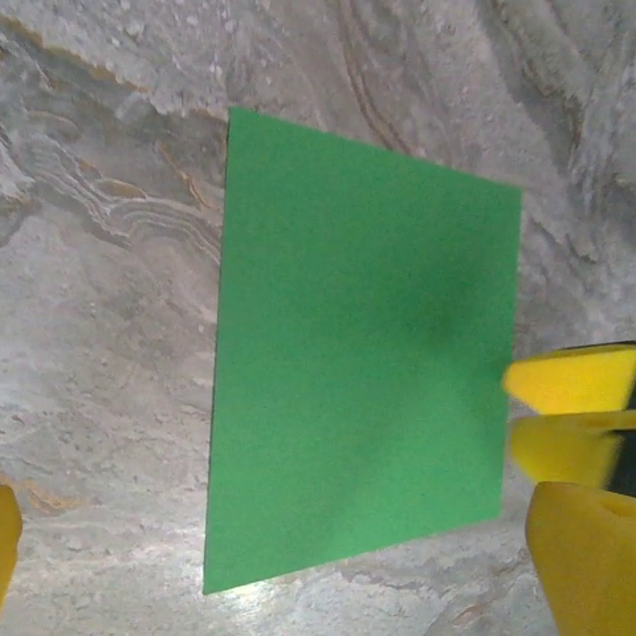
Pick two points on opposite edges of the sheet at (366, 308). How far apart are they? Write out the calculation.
Real span ≈ 19.0 cm
Endpoints: (352, 556), (376, 148)
Apparent span = sqrt((376 - 352)^2 + (556 - 148)^2) = 409 px
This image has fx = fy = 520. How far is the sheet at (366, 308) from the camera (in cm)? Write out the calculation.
Depth = focal length * real span / apparent span = 520 * 19.0 / 409 = 24.2 cm
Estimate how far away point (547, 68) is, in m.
0.305
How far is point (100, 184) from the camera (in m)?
0.175
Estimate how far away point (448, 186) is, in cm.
26.4
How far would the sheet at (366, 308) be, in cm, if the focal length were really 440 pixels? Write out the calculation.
Depth = focal length * real span / apparent span = 440 * 19.0 / 409 = 20.4 cm
